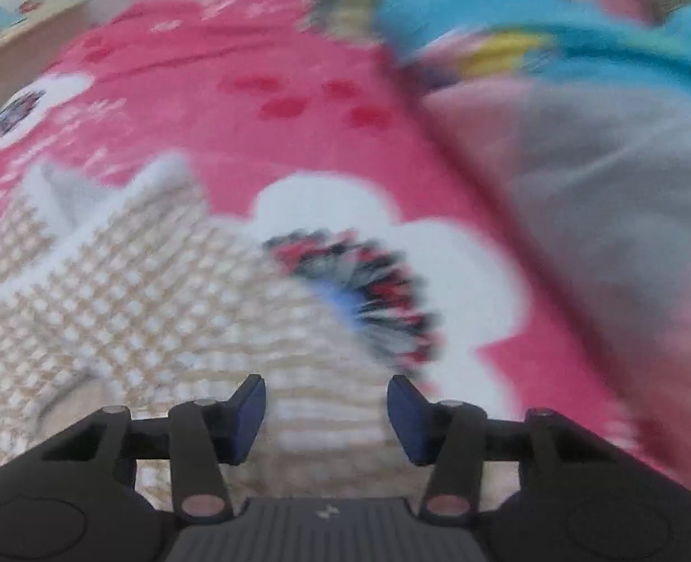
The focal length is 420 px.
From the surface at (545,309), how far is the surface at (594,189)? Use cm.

Somewhere around 8.4 cm.

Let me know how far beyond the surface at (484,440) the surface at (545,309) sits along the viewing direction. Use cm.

Roughly 16.5 cm farther from the camera.

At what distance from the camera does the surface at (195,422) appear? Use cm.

It's about 8.7 cm away.

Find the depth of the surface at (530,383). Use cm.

21.6 cm, roughly.

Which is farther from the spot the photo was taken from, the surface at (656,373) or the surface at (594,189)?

The surface at (594,189) is further.

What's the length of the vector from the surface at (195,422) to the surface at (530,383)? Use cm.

~19.2 cm

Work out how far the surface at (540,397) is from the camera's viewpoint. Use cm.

About 21.1 cm.

